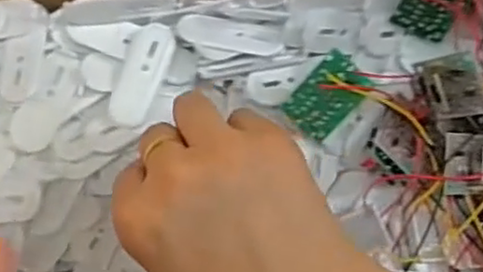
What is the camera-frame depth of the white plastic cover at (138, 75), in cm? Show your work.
Edge pixels: (161, 23), (122, 126)
Real span across the view ≈ 5.1 cm
Span in the image = sqrt((161 - 122)^2 + (126 - 23)^2) = 110 px
Focal length ≈ 670 px
Depth = focal length * real span / span in the image = 670 * 5.1 / 110 = 31.1 cm
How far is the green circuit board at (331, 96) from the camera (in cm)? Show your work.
Edge pixels: (356, 66), (294, 129)
Real span across the view ≈ 3.8 cm
Span in the image = sqrt((356 - 294)^2 + (129 - 66)^2) = 88 px
Depth = focal length * real span / span in the image = 670 * 3.8 / 88 = 28.9 cm
